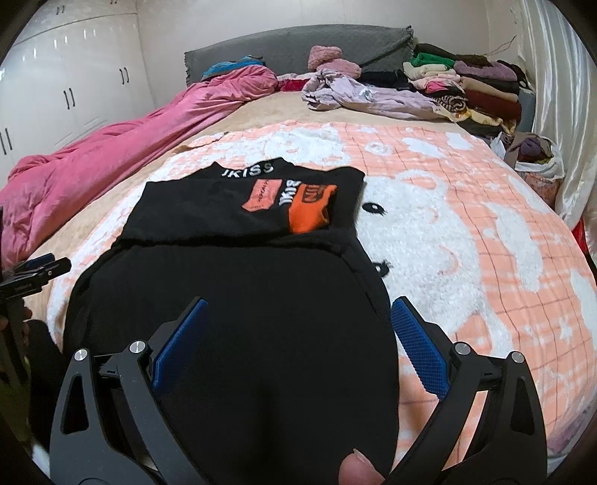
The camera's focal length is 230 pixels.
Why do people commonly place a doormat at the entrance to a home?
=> A doormat allows people to wipe dirt and moisture from their shoes before they enter.
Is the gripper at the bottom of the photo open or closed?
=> The gripper is open.
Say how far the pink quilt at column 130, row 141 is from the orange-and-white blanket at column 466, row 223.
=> 94.6 cm.
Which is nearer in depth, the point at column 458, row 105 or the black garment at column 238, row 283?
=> The black garment at column 238, row 283.
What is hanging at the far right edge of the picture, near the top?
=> It is a pale, shiny curtain.
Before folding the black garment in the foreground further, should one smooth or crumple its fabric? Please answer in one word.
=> Smooth.
